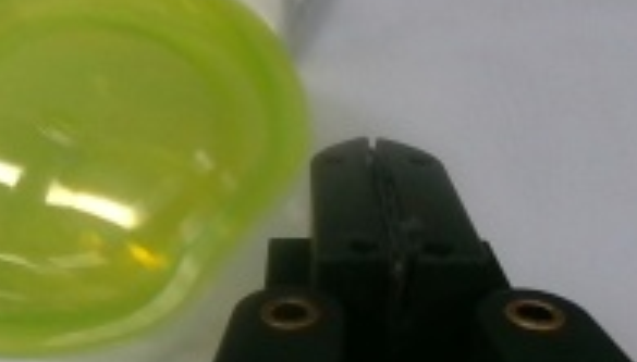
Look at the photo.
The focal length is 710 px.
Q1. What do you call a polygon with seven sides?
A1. A heptagon

Q2. Does the spot at (44, 161) lie farther from the camera than the spot at (413, 269)?
A2. Yes.

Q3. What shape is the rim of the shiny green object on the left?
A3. Rounded, like a circle

Q4. Which is closer: the spot at (40, 167), the spot at (619, 135)?
A4. The spot at (40, 167).

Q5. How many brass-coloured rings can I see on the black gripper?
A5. There are two brass-coloured rings.

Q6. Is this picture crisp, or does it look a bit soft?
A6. Soft and somewhat blurry

Q7. Which of the spot at (419, 308) and the spot at (164, 1) is the camera farther from?
A7. The spot at (164, 1).

